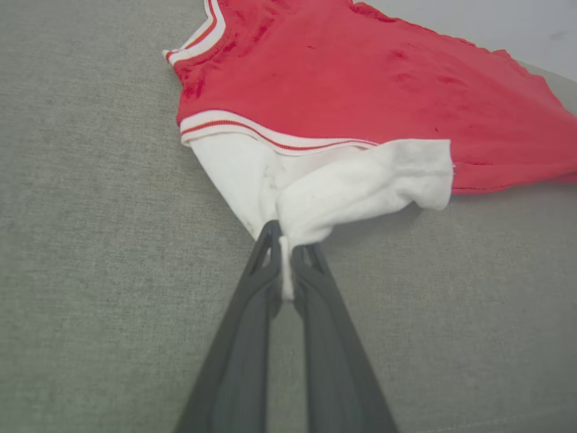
Prompt: How much distance separates the camera from the surface at x=59, y=281 (centimetres)?
Response: 13.9 cm

Prompt: Quick sanity check: the surface at x=12, y=26 more than 10 cm out from the camera? True or false?
Response: True

Prompt: Determine the distance from the surface at x=21, y=241 to the surface at x=406, y=396. (Unit: centimetres)
Response: 20.8 cm

Prompt: Range to the surface at x=18, y=67 (centimetres)?
Response: 18.9 cm

Prompt: Judging by depth only, is the surface at x=520, y=76 nearer to the viewer than the surface at x=409, y=406? True or false?
Response: False

Prompt: What depth would a depth sensor at the camera report for the surface at x=21, y=241 (centimetres)?
Response: 14.1 cm

Prompt: Give an estimate of the distance between the surface at x=18, y=67 and the surface at x=409, y=406. (Unit: centimetres)
Response: 31.7 cm

Prompt: What's the camera depth reading for the surface at x=406, y=396 (centimetres)?
Response: 15.3 cm

